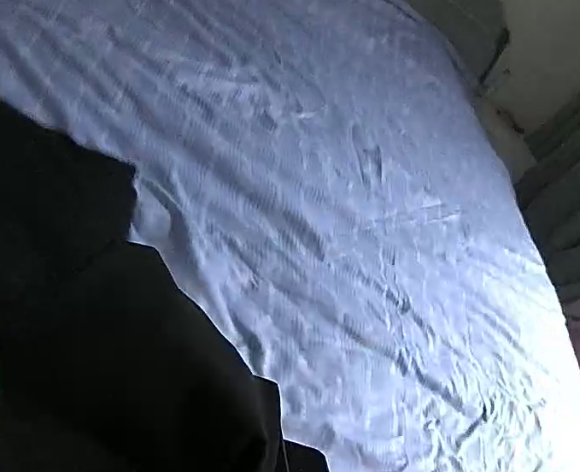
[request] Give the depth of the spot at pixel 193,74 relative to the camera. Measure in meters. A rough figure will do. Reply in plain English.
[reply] The depth of the spot at pixel 193,74 is 0.81 m.
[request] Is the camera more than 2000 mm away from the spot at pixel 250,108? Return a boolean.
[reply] False
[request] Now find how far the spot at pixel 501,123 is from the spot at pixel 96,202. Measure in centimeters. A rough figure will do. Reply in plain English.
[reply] The distance from the spot at pixel 96,202 to the spot at pixel 501,123 is 237 cm.
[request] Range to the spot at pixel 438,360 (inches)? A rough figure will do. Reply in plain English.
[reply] The camera is separated from the spot at pixel 438,360 by 30 in.
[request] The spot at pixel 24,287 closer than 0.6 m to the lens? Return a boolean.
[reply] True
